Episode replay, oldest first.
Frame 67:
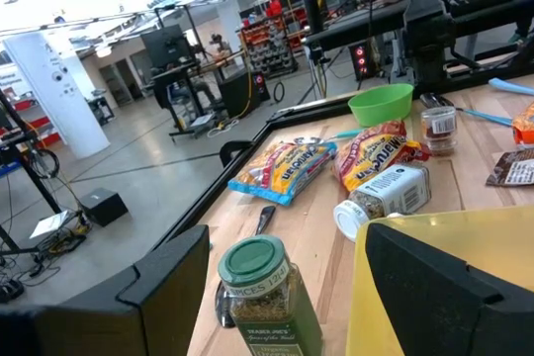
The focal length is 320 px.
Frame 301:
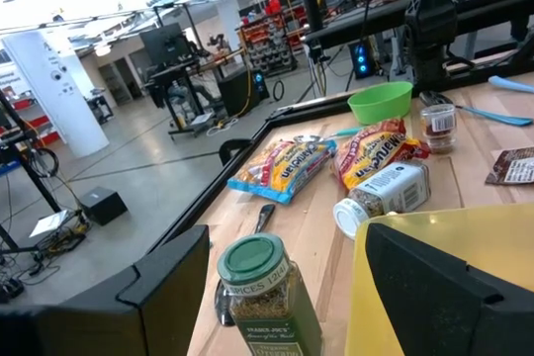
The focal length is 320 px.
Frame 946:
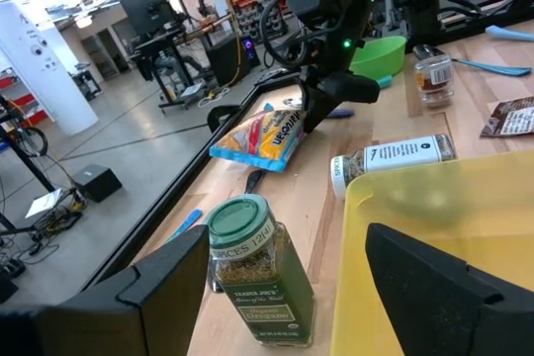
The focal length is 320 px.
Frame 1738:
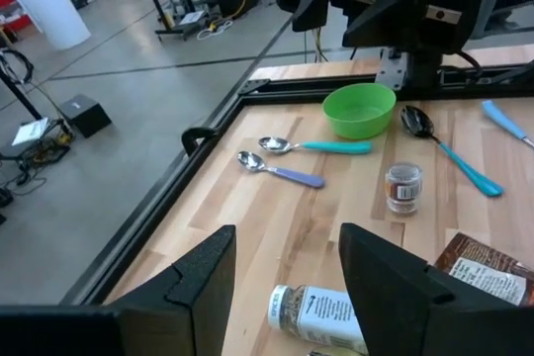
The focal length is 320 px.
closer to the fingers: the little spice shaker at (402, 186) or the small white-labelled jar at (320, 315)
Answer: the small white-labelled jar
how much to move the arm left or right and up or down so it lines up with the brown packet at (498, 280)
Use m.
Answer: right: 0.223 m; down: 0.141 m
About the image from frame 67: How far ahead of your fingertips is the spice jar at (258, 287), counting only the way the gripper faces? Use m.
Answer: 0.067 m
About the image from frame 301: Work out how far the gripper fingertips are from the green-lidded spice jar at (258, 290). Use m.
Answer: 0.102 m
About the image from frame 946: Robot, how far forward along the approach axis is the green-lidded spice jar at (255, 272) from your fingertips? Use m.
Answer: 0.067 m
